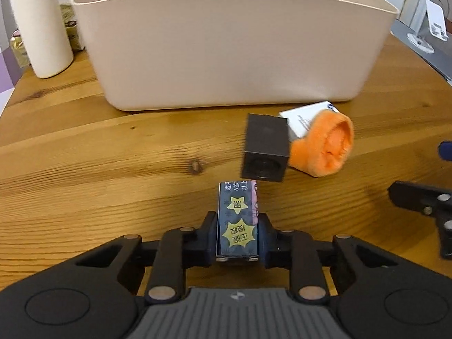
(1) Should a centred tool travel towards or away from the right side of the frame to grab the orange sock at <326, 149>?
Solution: Towards.
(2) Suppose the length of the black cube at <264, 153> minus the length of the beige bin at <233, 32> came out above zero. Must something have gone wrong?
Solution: Yes.
